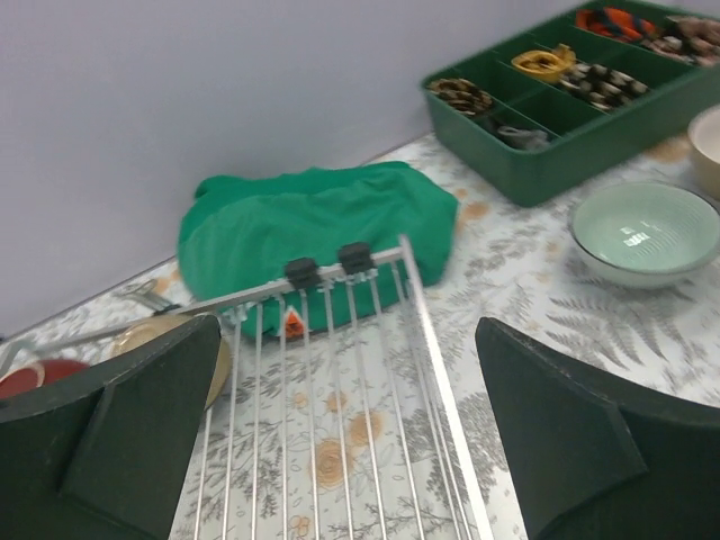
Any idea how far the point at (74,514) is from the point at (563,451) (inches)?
3.7
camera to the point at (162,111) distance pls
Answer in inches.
20.4
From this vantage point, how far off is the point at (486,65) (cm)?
59.5
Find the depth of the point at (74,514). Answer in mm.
74
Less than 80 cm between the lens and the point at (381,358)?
yes
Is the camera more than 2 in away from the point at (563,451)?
yes
